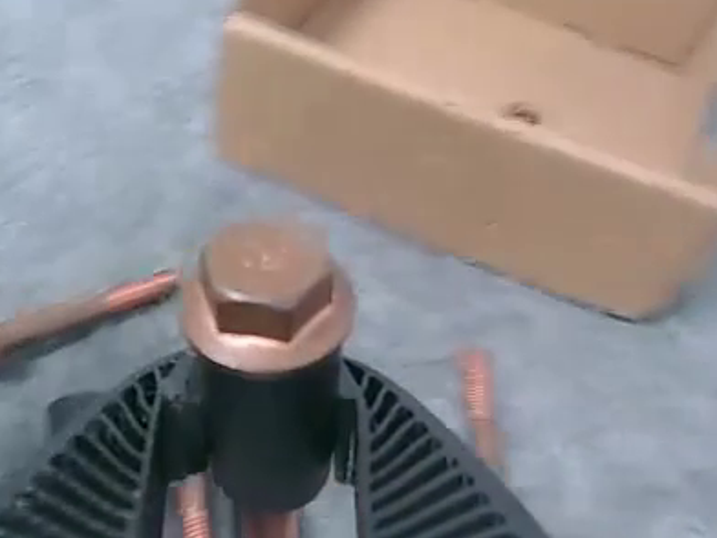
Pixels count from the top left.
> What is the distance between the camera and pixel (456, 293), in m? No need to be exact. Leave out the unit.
0.32
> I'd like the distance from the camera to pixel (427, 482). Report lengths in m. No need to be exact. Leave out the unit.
0.10
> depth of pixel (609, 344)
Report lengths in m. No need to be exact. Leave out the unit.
0.32
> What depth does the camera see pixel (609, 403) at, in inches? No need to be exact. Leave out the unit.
12
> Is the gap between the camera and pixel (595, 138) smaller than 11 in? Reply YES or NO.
NO
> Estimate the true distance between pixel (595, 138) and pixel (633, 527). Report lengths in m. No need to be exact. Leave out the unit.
0.19
